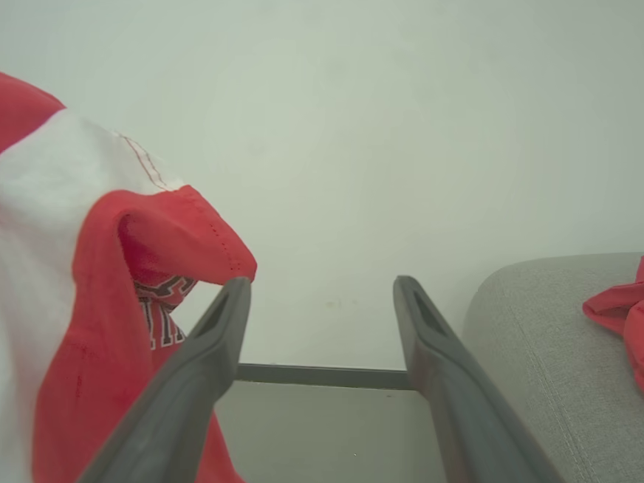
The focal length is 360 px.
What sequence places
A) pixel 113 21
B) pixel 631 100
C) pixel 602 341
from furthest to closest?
pixel 113 21 > pixel 631 100 > pixel 602 341

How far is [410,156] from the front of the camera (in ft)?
1.875

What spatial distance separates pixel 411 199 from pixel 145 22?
498mm

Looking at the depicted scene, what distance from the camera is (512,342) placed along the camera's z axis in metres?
0.384

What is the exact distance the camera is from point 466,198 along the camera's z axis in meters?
0.572

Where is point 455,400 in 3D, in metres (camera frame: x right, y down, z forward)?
(0.026, 0.031, 0.066)

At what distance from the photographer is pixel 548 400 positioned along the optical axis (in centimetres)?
29.6

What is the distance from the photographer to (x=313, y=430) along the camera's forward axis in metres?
0.676

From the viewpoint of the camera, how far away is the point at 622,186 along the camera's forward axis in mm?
508

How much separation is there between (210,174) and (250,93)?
158mm

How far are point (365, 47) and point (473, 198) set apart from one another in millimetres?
273

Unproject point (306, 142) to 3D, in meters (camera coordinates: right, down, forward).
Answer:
(-0.023, -0.158, 0.604)

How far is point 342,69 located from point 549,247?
423 millimetres

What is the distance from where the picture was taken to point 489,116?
0.524m

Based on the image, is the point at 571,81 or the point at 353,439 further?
the point at 353,439

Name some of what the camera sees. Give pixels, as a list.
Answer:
- hanging garment (12, 281)

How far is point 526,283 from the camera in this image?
0.453 meters

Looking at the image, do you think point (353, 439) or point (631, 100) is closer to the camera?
point (631, 100)
